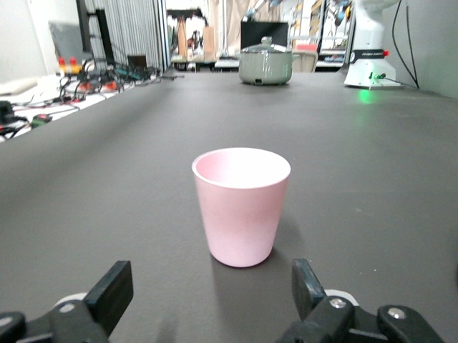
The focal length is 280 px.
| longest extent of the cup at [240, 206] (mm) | 102 |
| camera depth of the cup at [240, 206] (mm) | 192 |
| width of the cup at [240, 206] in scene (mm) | 64 |
